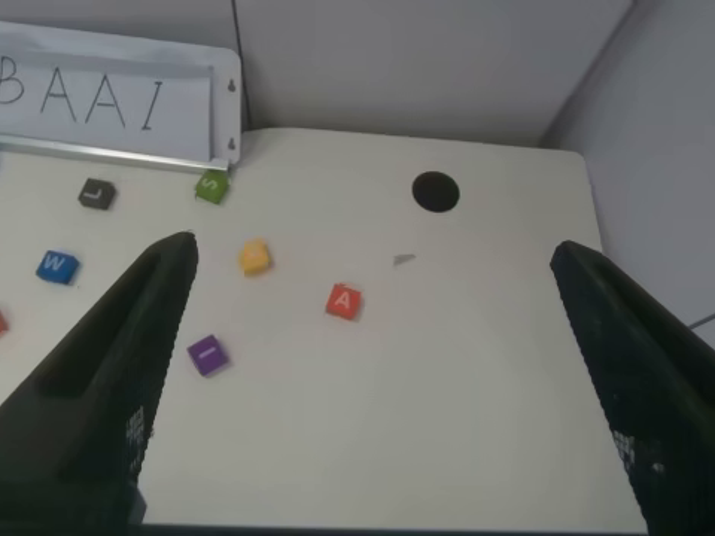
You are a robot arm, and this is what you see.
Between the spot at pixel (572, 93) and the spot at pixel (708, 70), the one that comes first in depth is the spot at pixel (708, 70).
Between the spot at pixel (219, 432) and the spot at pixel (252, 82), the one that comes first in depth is the spot at pixel (219, 432).
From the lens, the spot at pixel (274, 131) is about 606 millimeters away.
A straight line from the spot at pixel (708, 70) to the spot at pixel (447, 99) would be 264 millimeters long.
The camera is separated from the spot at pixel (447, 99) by 615 millimeters.
